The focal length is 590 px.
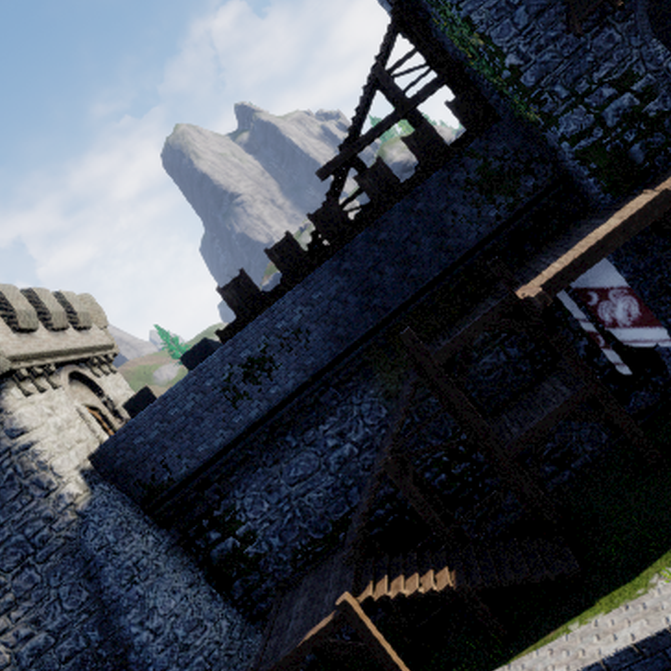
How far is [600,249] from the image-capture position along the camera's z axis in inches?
515

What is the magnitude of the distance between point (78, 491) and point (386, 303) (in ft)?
35.7

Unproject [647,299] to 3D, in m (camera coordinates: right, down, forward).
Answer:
(8.35, -1.02, 15.24)

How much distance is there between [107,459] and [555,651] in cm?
1691

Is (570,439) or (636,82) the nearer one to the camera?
(636,82)

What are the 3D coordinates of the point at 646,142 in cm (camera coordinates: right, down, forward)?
(857, -532, 1512)

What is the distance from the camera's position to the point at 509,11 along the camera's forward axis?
1504 centimetres

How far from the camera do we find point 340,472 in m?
20.2

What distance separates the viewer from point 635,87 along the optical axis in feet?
48.8

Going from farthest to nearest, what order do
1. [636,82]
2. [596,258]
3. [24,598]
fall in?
[24,598] > [636,82] > [596,258]

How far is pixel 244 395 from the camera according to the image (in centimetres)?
1972

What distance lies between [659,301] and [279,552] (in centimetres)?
1417

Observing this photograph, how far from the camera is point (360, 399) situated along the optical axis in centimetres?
1983

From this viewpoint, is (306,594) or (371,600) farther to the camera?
(306,594)

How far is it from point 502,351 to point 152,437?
11.7 metres

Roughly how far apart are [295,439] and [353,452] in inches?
75.9

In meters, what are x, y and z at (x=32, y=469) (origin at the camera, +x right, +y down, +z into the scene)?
(-8.97, 3.79, 19.00)

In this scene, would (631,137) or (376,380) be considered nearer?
(631,137)

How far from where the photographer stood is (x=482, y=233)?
18.1 meters

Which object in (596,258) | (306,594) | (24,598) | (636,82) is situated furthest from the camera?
(24,598)

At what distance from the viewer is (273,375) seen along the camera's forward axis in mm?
19512

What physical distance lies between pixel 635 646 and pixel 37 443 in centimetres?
1760

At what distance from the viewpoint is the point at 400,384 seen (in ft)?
64.4
